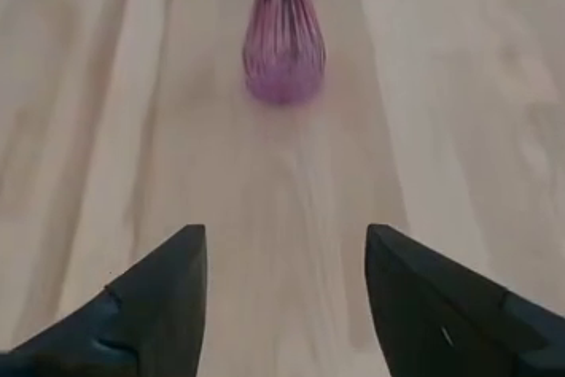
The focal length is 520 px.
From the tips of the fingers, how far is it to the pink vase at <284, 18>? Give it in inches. Approx. 11.7 in.
